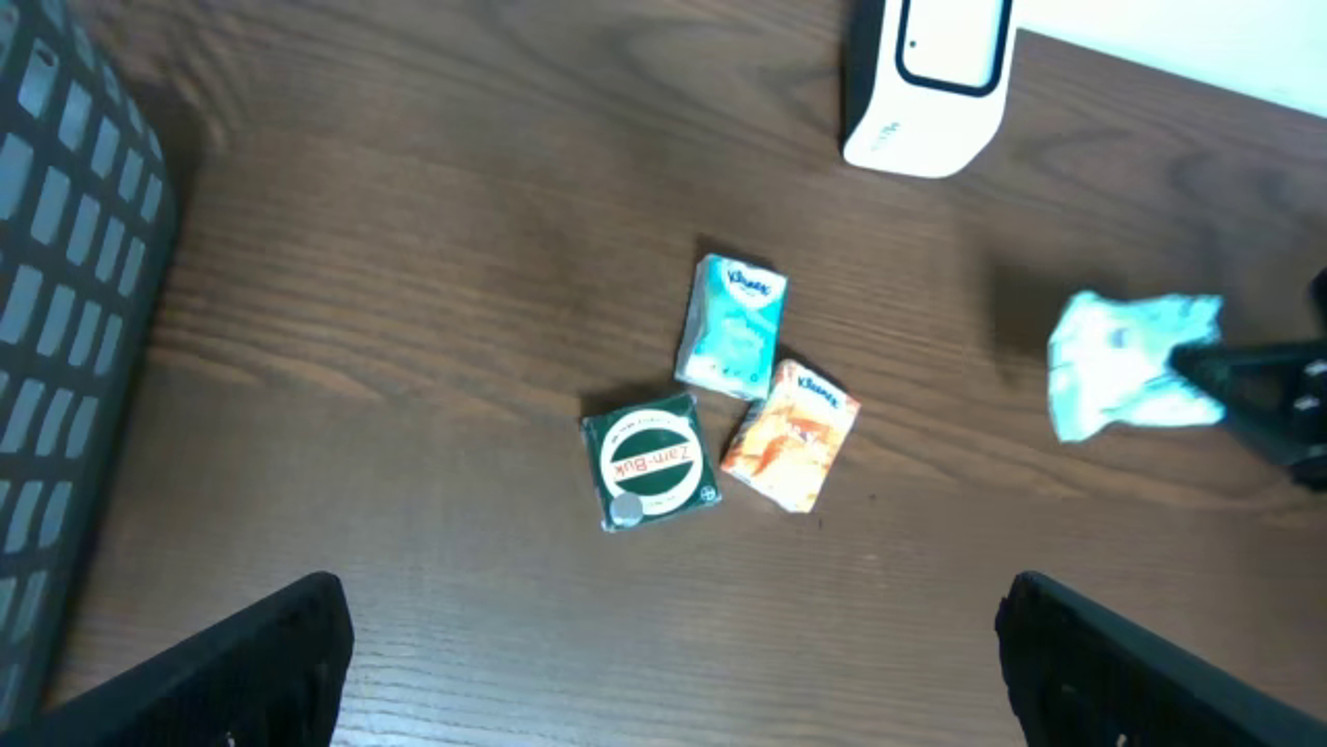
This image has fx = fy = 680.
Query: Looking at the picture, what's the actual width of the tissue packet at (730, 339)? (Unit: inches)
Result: 2.1 in.
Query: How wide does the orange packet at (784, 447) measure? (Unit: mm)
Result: 53 mm.
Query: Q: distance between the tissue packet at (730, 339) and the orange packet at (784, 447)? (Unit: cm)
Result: 6.7 cm.
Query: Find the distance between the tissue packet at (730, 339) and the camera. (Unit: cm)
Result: 37.5 cm.
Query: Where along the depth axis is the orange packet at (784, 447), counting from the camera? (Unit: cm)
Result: 37.3 cm.
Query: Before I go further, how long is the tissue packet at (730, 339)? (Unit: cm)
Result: 7.6 cm.
